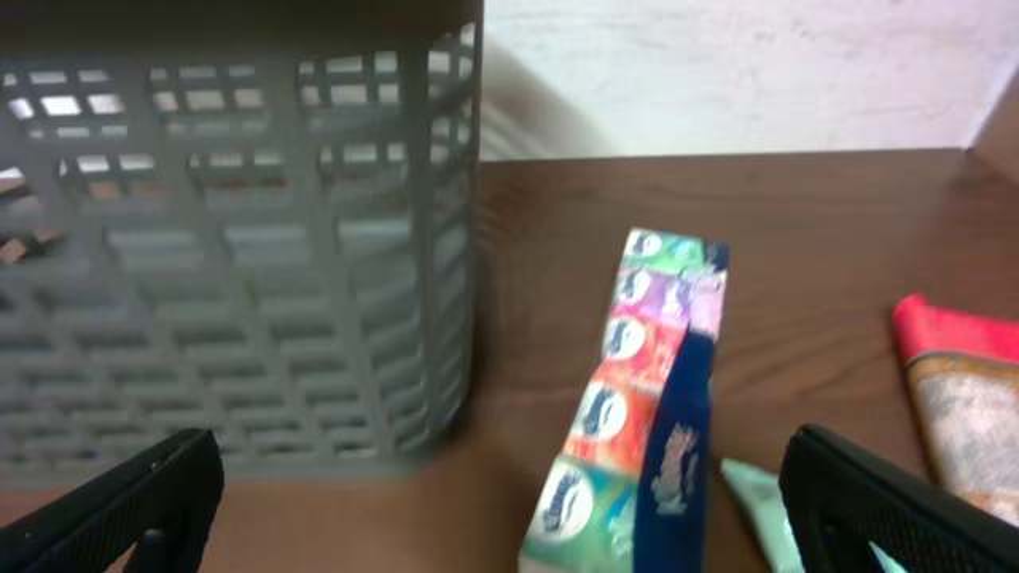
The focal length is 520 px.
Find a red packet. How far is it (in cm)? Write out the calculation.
Position in the image: (607, 440)
Edges: (578, 412), (646, 439)
Size in pixels = √((646 - 578)² + (439 - 412)²) = 73 px
Real size ≈ 3.5 cm
Depth = focal length × real size / size in pixels = 520 × 3.5 / 73 = 24.9 cm
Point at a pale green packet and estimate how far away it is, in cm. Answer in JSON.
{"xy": [752, 483], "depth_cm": 26.5}
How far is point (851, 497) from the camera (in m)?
0.076
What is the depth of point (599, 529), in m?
0.218
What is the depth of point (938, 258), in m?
0.447
